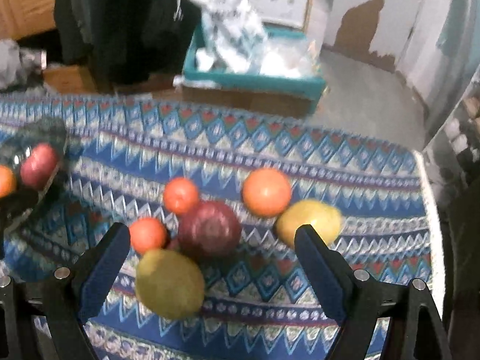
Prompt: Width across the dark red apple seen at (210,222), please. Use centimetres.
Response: I'd say 6.7 centimetres.

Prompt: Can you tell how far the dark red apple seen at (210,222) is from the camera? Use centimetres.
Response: Close to 22.6 centimetres.

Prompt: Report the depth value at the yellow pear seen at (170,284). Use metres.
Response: Estimated at 0.183 metres.

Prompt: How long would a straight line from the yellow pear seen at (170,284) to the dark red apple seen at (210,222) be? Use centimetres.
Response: roughly 7.4 centimetres

